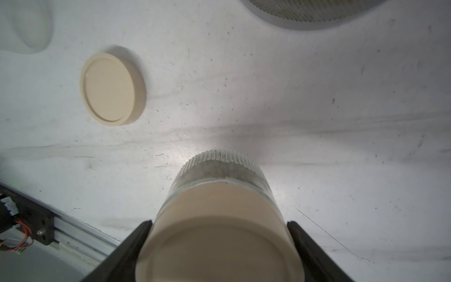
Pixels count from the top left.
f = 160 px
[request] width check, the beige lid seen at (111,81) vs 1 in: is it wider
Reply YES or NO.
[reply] YES
